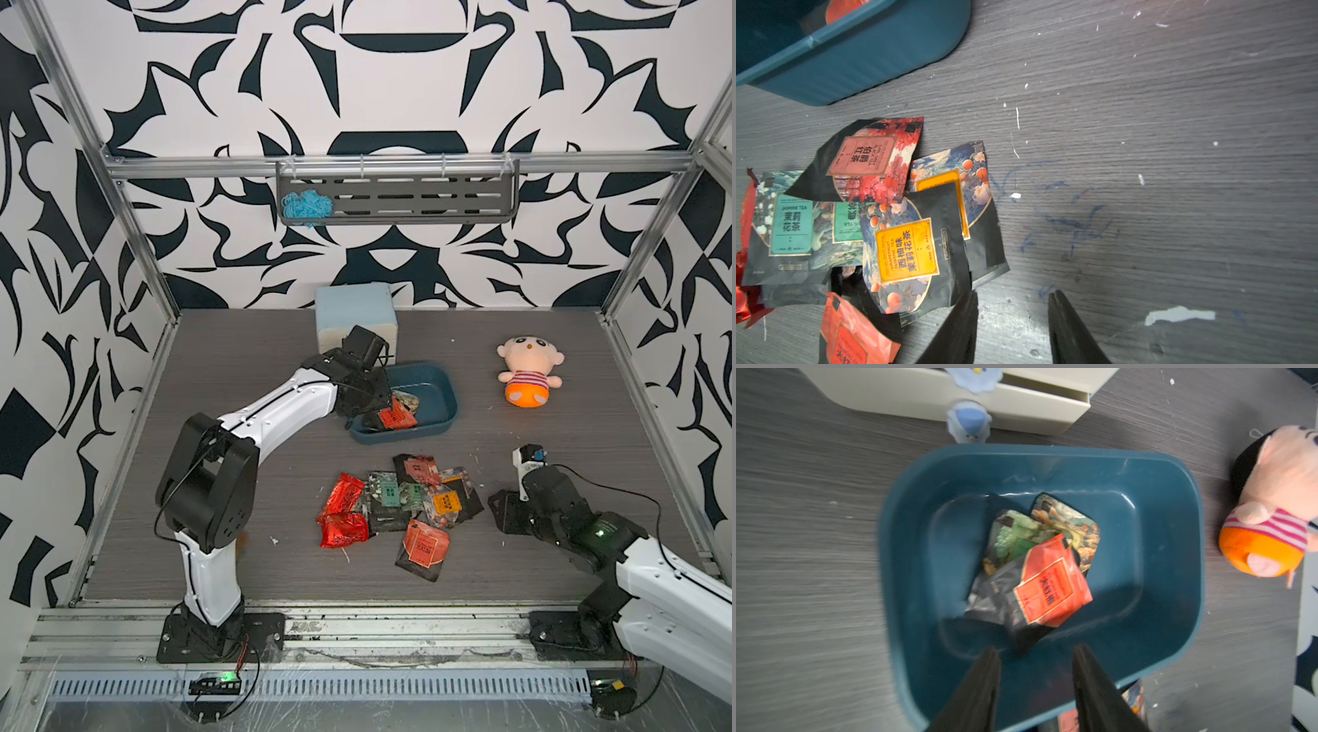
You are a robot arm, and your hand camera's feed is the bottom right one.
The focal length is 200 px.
(1) How far apart, point to point, are the green sachet located at (1012, 535) and the red-labelled sachet located at (1050, 586) in m? Tell me briefly.
Solution: Approximately 0.048 m.
(2) Can you tell how far the green sachet located at (1012, 535) is from the camera in m? Tell me briefly.
Solution: Around 0.166 m.
(3) Distance of the spot at pixel (894, 527) relative to the blue-and-orange sachet located at (1078, 525) in m? Answer in a sentence.
Solution: The distance is about 0.150 m.
(4) Find the distance between the spot at pixel (920, 657) and the spot at pixel (1025, 498). (Unit: m) Tell me briefly.
Solution: Somewhere around 0.139 m.
(5) Assess if the blue-and-orange sachet located at (1078, 525) is at a larger distance from the camera than the red-labelled sachet located at (1050, 586).
Solution: yes
